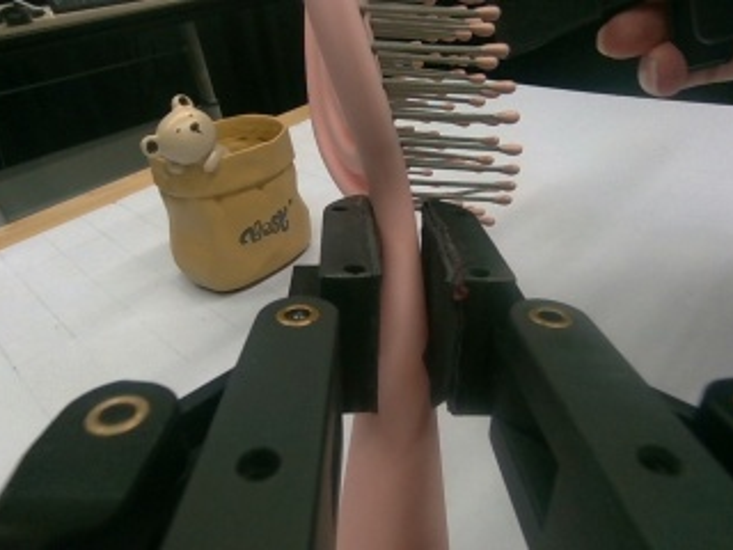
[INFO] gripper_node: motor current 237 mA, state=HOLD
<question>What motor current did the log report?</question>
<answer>237 mA</answer>
<question>I want the one farther from the camera, the surface at column 530, row 200 or the pink handle at column 388, row 379.</question>
<answer>surface at column 530, row 200</answer>
<question>I'd like to know the distance between the surface at column 546, row 505 and the surface at column 576, row 376. Use cm. Number only.</question>
<answer>2.0</answer>
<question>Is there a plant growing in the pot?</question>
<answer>No, there's no plant in it.</answer>
<question>What's the 3D distance the pink handle at column 388, row 379 to the tan pot at column 232, row 216 in cm? Number only.</question>
<answer>19.2</answer>
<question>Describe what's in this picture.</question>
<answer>A black gripper holds a pink hairbrush above a white surface, with a yellow sack-shaped pot with a small bear on its rim behind it and part of a hand at the upper right.</answer>
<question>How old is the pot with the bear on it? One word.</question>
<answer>Unknown</answer>
